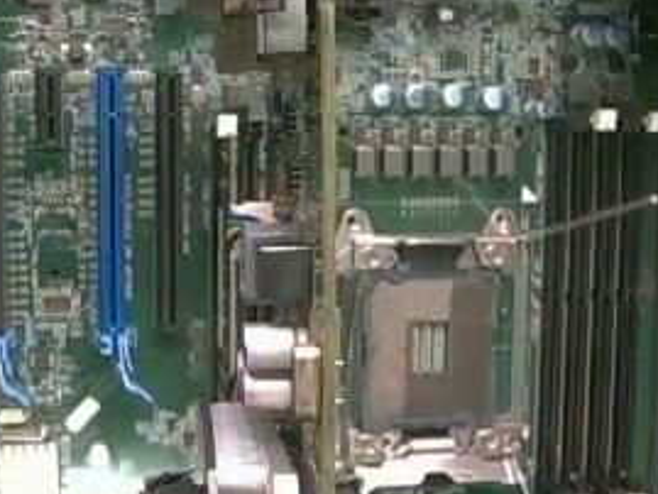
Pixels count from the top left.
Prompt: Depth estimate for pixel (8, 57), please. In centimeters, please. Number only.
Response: 31.4

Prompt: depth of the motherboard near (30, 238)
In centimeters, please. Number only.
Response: 32.2

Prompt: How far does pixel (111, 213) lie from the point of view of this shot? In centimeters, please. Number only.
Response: 32.3

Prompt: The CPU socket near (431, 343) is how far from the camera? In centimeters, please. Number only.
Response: 36.2

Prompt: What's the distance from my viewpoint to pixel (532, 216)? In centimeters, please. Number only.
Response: 36.7

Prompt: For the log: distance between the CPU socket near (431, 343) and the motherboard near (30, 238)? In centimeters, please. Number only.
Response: 15.0

